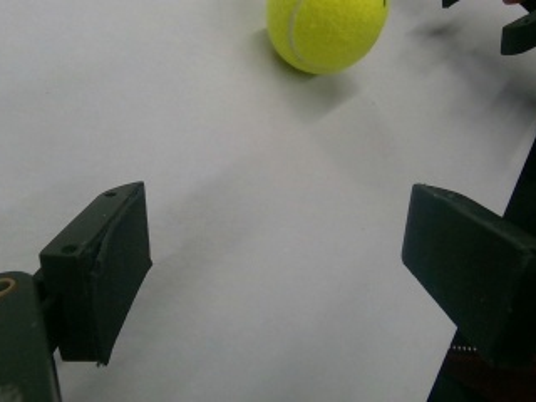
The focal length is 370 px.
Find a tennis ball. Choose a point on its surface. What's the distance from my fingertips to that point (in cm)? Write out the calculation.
Where the fingertips would meet: pixel (272, 207), depth ≈ 11.2 cm
Tennis ball: pixel (324, 30), depth ≈ 18.1 cm
Ahead = object depth − fingertip depth = 18.1 − 11.2 = 6.9 cm
Right of the fingertips ≈ 3.2 cm
Down from the fingertips ≈ -8.7 cm
Total distance = √(ahead² + right² + down²) = √(6.9² + 3.2² + (-8.7)²) = 11.6 cm
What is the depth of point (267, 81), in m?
0.212
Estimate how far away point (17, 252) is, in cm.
12.7
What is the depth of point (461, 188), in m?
0.239
